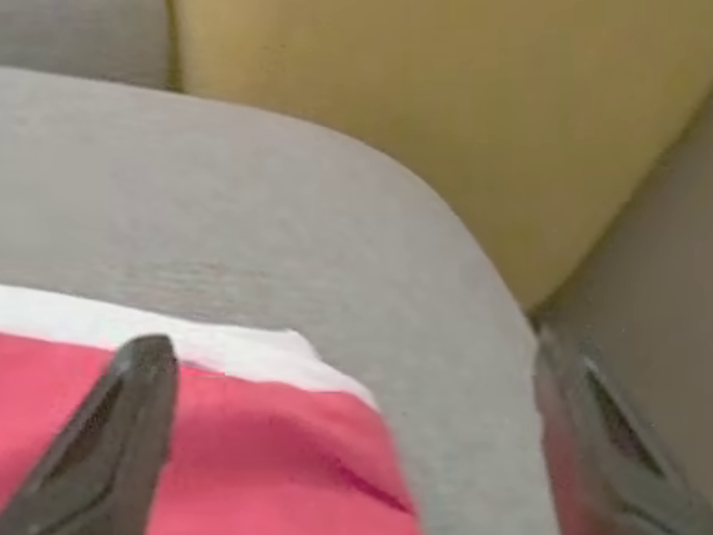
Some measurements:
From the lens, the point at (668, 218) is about 0.61 metres away.
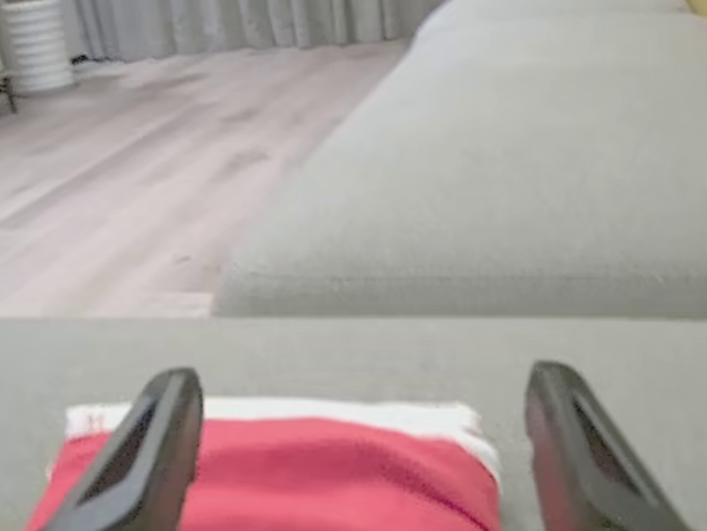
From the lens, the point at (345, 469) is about 0.25 metres away.
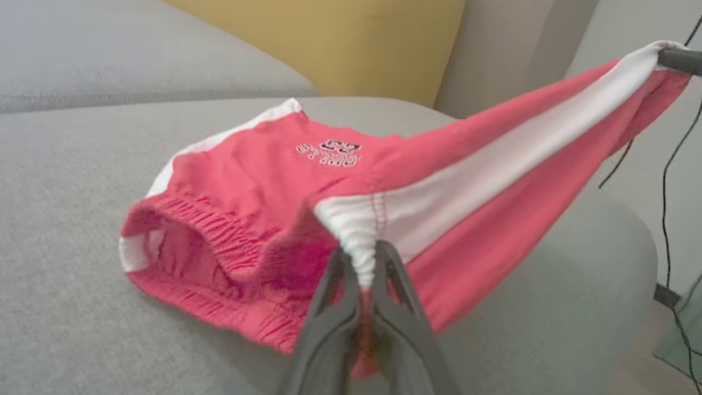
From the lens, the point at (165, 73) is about 0.64 metres away.
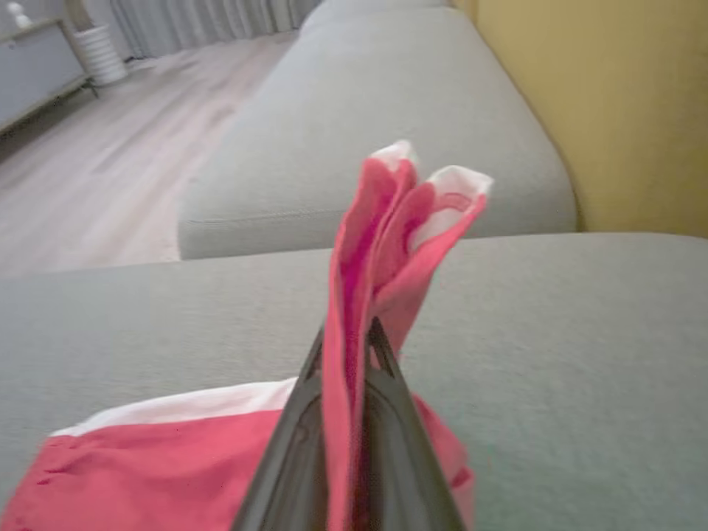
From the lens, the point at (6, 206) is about 1.49 metres away.
